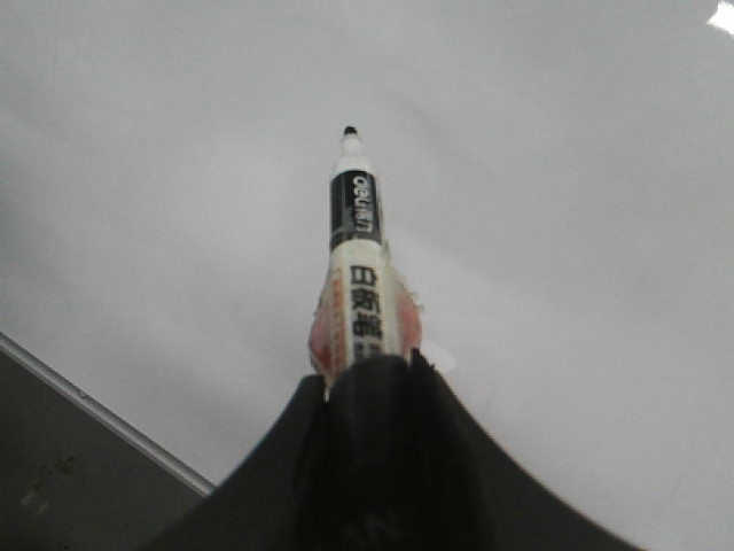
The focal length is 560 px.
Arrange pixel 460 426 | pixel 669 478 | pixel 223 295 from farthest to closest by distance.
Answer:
pixel 223 295 → pixel 669 478 → pixel 460 426

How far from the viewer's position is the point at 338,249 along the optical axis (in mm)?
140

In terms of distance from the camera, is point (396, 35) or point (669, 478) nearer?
point (396, 35)

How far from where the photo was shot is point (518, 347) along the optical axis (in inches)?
10.58

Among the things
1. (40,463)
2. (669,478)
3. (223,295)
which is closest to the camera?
(669,478)

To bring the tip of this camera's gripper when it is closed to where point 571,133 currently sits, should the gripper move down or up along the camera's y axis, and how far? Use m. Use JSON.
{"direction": "up", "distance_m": 0.082}

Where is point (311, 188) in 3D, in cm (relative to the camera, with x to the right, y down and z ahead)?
(-2.6, -3.7, 28.6)

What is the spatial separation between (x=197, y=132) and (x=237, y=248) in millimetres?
67

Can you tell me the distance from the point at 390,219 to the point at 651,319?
0.121 m

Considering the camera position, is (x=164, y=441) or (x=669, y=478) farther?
(x=164, y=441)

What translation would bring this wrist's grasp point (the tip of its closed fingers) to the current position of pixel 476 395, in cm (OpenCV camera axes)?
(5.5, 3.6, 17.3)

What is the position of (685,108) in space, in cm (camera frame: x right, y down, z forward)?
(11.4, -5.5, 20.3)

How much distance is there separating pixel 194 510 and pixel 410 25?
21.0 centimetres

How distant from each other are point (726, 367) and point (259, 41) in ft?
0.813

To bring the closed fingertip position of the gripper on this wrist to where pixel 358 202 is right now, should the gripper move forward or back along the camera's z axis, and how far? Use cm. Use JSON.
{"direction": "forward", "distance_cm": 4.5}

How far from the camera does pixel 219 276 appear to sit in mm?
338

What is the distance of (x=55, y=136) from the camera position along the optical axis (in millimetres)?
351

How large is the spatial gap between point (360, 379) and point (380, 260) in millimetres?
47

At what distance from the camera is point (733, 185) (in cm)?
20.6

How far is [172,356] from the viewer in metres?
0.384

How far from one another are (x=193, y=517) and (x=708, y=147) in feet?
0.691

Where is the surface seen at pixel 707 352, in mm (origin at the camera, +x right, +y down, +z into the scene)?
(140, 37, 233)

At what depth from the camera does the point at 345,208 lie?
0.158 m

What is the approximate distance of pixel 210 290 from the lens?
34.6 cm

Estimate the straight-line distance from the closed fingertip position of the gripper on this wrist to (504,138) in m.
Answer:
0.155

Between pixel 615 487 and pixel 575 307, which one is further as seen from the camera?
pixel 615 487

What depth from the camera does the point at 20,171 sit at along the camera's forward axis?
378 millimetres
